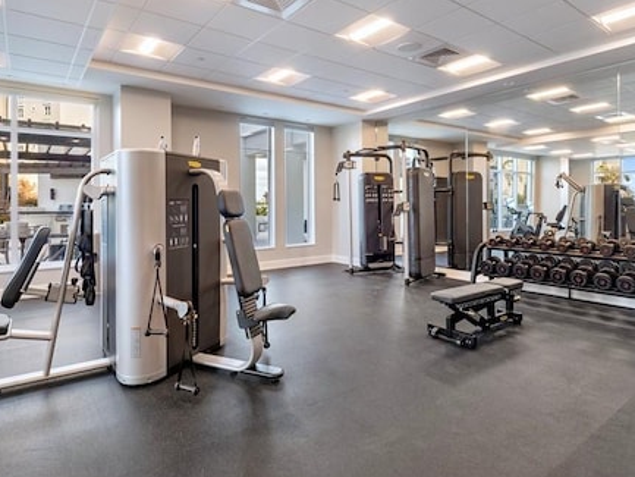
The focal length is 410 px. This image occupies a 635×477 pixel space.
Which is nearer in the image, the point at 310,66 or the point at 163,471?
the point at 163,471

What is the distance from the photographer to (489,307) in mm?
4357

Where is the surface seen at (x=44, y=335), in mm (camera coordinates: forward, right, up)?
(2954, -1908, -663)

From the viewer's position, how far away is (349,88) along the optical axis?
6.62 m

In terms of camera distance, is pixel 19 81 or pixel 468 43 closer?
pixel 468 43

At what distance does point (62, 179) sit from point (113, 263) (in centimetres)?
416

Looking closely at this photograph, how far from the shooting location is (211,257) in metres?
3.67

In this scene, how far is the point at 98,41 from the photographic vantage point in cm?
432

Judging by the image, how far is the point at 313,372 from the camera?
333 centimetres

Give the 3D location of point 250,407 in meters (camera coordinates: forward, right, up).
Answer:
(2.77, -0.44, -1.08)

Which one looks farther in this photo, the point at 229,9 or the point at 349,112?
the point at 349,112

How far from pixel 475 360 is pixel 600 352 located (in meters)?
1.14

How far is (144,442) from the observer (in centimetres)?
239

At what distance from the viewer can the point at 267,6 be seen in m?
3.87

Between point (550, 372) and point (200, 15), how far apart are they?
178 inches

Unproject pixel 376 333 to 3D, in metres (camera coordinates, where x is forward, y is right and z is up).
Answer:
(4.27, 0.60, -0.95)

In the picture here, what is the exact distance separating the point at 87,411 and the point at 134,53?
4136 millimetres

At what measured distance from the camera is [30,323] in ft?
15.6

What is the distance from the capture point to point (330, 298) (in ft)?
19.1

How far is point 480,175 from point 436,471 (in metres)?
7.03

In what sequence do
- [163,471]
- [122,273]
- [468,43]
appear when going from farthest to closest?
[468,43], [122,273], [163,471]

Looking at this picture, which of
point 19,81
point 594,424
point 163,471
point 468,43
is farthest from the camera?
point 19,81

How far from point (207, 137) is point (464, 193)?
5.03 metres
